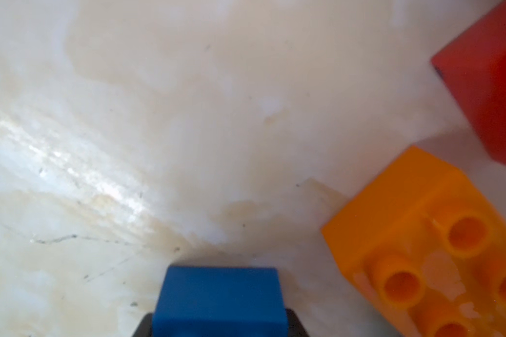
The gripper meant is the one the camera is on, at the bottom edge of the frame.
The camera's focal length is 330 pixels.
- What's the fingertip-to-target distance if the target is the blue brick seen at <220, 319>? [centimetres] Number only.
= 2.2
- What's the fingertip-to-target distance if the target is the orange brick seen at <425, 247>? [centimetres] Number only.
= 5.8
